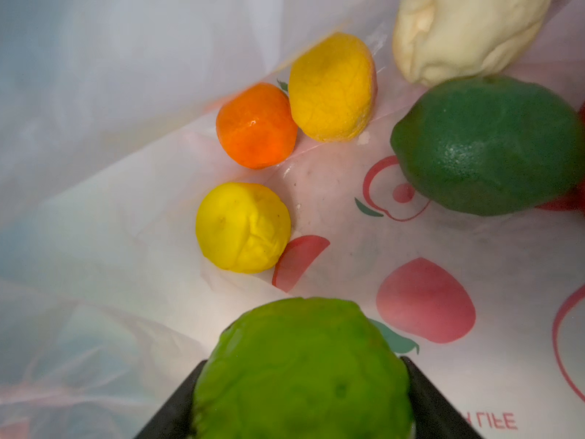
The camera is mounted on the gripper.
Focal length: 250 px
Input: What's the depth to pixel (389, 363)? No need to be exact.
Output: Seen from the camera, pixel (389, 363) lies at a depth of 3 inches.
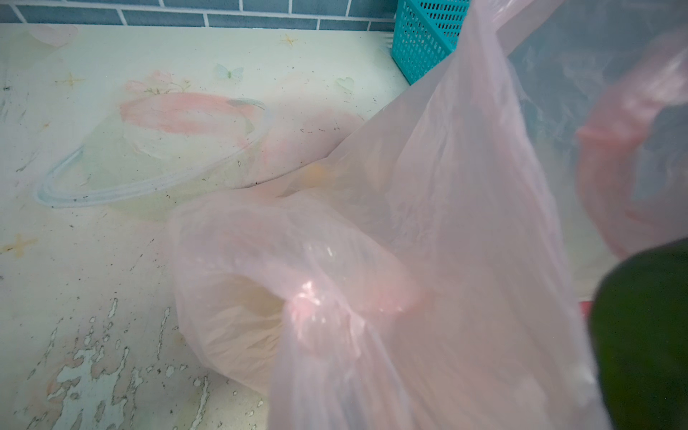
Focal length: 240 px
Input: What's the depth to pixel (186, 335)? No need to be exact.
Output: Seen from the camera, pixel (186, 335) lies at a depth of 9 inches.
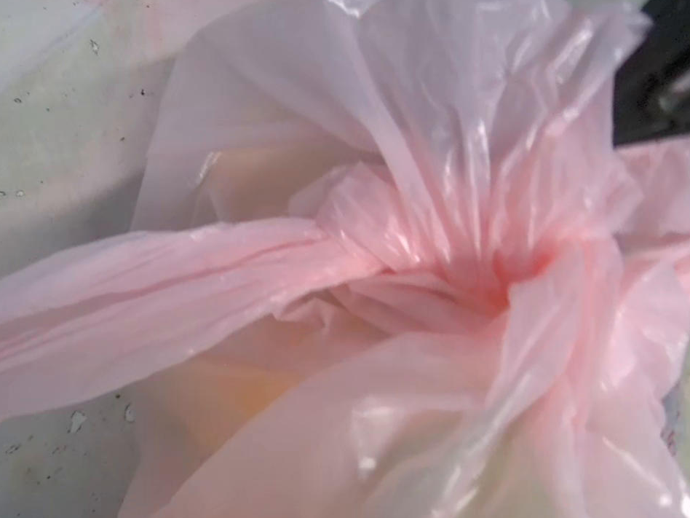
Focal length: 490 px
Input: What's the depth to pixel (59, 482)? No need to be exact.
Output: Seen from the camera, pixel (59, 482) lies at a depth of 8 inches.
